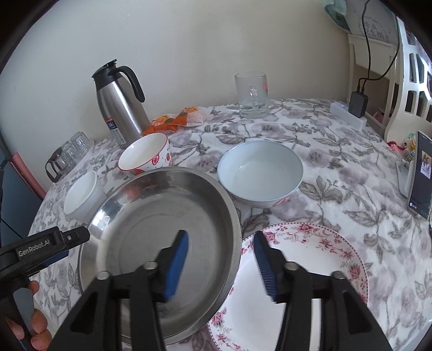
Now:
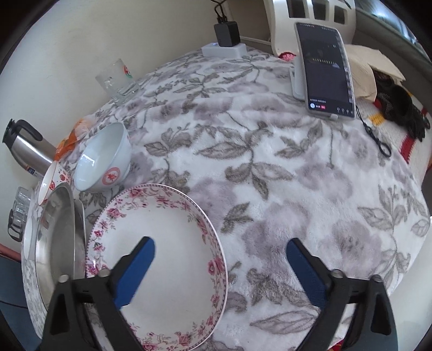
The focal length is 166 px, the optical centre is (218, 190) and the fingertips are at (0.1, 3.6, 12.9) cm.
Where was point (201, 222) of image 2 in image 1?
[354, 270]
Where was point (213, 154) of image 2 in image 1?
[356, 218]
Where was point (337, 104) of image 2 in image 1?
[422, 207]
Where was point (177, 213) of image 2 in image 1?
[333, 257]
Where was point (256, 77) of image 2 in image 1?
[377, 160]
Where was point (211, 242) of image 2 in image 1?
[357, 285]
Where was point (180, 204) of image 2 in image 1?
[342, 252]
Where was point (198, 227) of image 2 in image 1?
[348, 272]
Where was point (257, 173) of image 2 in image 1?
[380, 244]
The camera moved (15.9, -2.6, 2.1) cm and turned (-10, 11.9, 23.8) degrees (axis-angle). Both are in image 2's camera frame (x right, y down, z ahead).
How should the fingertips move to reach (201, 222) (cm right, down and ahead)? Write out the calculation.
Match in image 1: (354, 270)
Lens distortion: too large to triangulate
Estimated depth ≈ 14.1 cm
Right of the camera = (x − centre x) × depth ÷ focal length = (201 − 218) × 14.1 ÷ 166 = -1.4 cm
Down from the camera = (y − centre y) × depth ÷ focal length = (222 − 190) × 14.1 ÷ 166 = 2.7 cm
From the fingertips = (right, down, depth) − fingertips = (-1.4, 2.7, 14.1) − (0.1, 3.6, 12.9) = (-1.5, -0.9, 1.2) cm
Would closing now pinch that exact spot? maybe
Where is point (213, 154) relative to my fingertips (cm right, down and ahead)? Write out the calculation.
Match in image 1: (356, 218)
Lens distortion: too large to triangulate
Estimated depth ≈ 19.0 cm
Right of the camera = (x − centre x) × depth ÷ focal length = (213 − 218) × 19.0 ÷ 166 = -0.6 cm
Down from the camera = (y − centre y) × depth ÷ focal length = (154 − 190) × 19.0 ÷ 166 = -4.1 cm
From the fingertips = (right, down, depth) − fingertips = (-0.6, -4.1, 19.0) − (0.1, 3.6, 12.9) = (-0.7, -7.7, 6.1) cm
Would closing now pinch that exact spot? no
